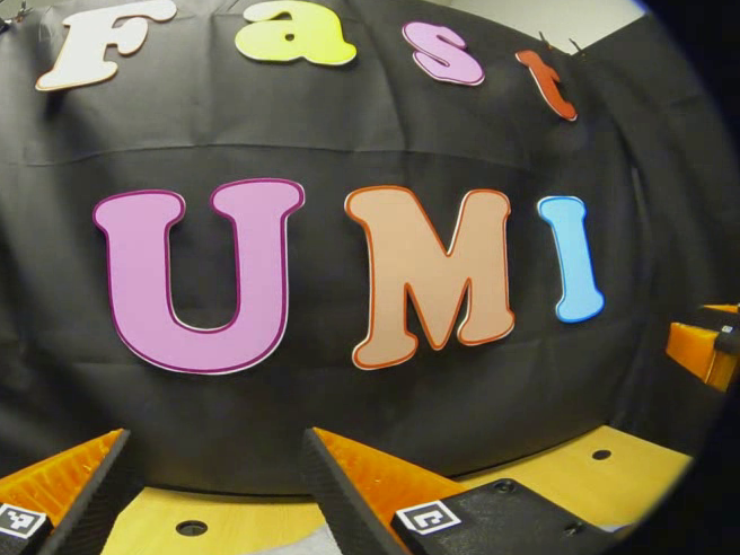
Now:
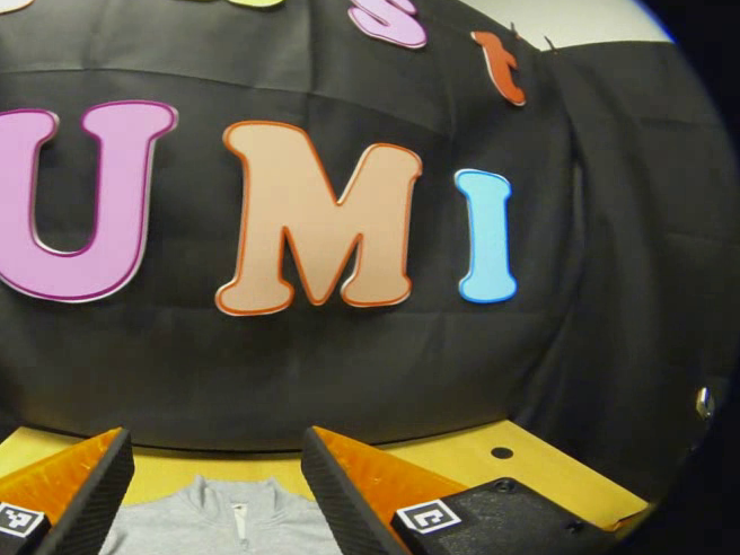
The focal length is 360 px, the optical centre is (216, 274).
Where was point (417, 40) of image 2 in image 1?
[477, 75]
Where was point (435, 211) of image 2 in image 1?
[527, 244]
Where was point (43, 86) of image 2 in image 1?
[157, 164]
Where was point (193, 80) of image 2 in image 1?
[301, 150]
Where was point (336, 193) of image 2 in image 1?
[445, 245]
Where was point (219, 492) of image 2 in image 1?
hidden
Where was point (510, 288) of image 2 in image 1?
[598, 303]
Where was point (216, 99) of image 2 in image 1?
[324, 167]
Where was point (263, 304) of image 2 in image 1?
[393, 356]
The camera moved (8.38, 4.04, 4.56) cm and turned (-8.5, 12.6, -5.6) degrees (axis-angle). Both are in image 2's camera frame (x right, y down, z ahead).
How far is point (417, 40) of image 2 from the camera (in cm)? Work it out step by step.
In image 1: (477, 75)
Lens distortion: too large to triangulate
Depth: about 55.5 cm
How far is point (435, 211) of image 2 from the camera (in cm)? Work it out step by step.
In image 1: (527, 244)
Lens distortion: too large to triangulate
Depth: about 60.3 cm
